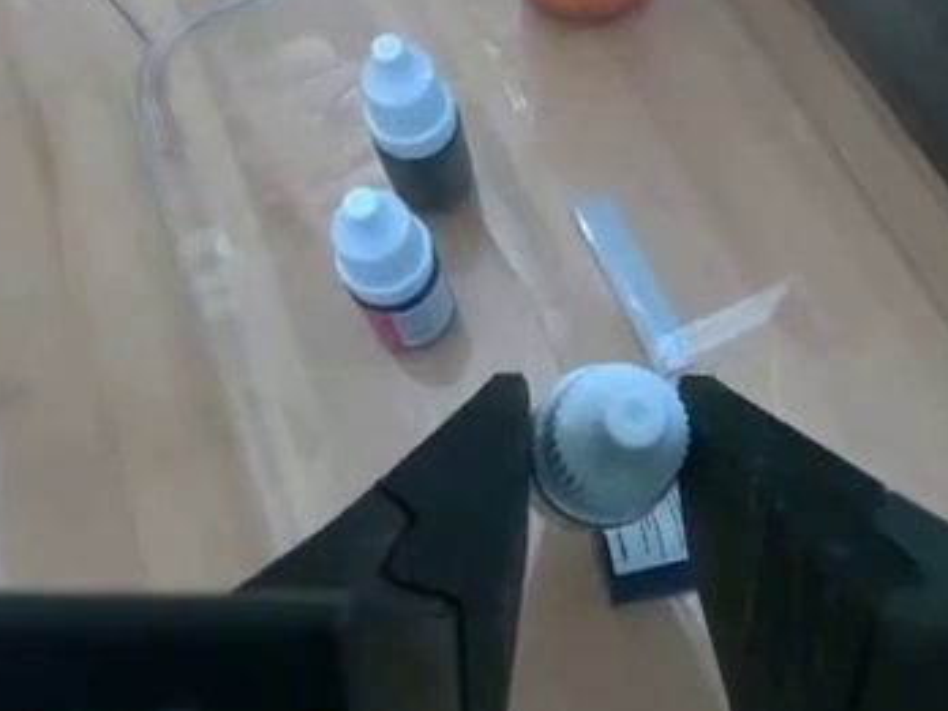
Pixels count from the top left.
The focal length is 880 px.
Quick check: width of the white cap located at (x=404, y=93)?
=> 1.6 centimetres
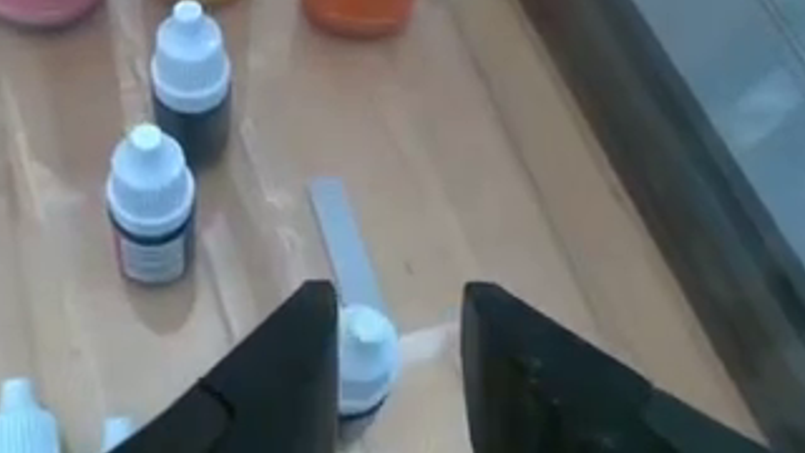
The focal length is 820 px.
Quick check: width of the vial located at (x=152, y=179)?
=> 1.6 centimetres
